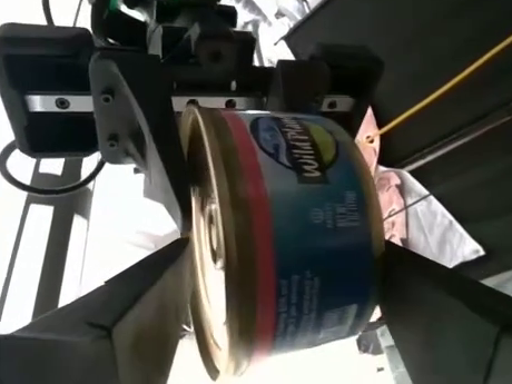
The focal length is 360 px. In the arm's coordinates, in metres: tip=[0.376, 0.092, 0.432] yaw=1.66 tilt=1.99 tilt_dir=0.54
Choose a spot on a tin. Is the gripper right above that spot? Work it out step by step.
Tin: pixel (287, 224)
Spot straight below the gripper: (351, 224)
Offset right in the picture ≈ -0.017 m
Offset up in the picture ≈ 0.003 m
Picture right, in the arm's axes = (cos(yaw), sin(yaw)) = (cos(1.66), sin(1.66)) = (-0.089, 0.996)
Picture up, in the arm's axes = (-sin(yaw), cos(yaw)) = (-0.996, -0.089)
Move = offset right · picture right + offset up · picture up = -0.017 · (-0.089, 0.996) + 0.003 · (-0.996, -0.089) = (-0.001, -0.017) m
New position = tip + move = (0.376, 0.092) + (-0.001, -0.017) = (0.375, 0.075) m
Length of the move = √((-0.001)² + (-0.017)²) = 0.017 m
Lined up (within 0.02 m)? 0.017 < 0.02, so yes
